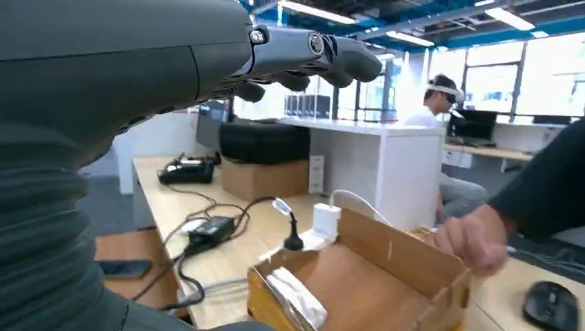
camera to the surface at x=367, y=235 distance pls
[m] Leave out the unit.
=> 0.431
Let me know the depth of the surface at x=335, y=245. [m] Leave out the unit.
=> 0.474
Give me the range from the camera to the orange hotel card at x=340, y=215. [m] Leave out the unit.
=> Orange hotel card not visible
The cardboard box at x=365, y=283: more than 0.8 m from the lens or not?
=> No
